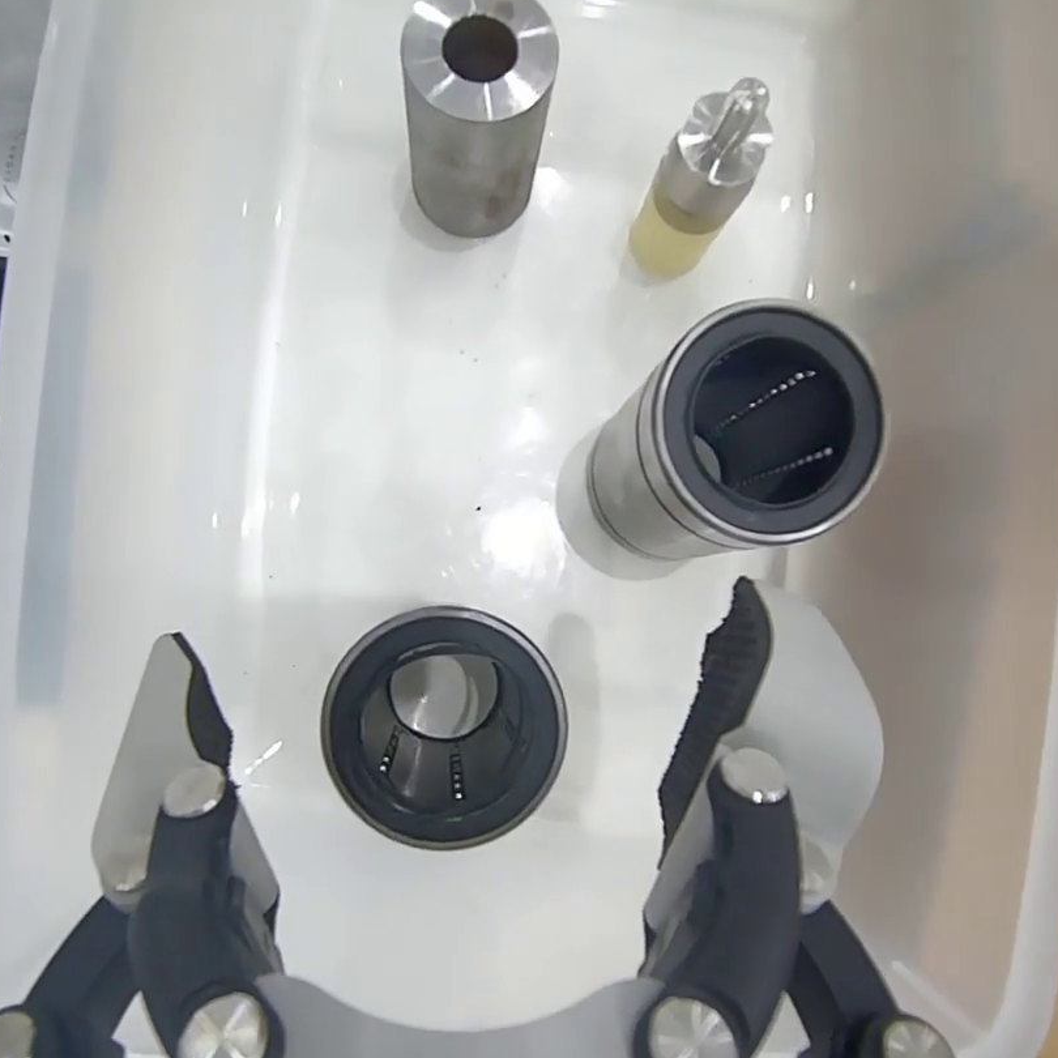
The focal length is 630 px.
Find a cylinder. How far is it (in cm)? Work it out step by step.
Position in the image: (476, 111)
Edge pixels: (405, 106), (549, 106)
Apparent size = 549 - 405 = 144 px
True size ~ 3.4 cm
Distance from the camera = focal length * true size / apparent size = 630 * 3.4 / 144 = 14.9 cm
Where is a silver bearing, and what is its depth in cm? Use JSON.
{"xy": [728, 436], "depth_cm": 17.8}
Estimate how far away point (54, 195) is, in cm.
9.7
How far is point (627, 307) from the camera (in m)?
0.20
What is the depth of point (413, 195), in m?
0.19
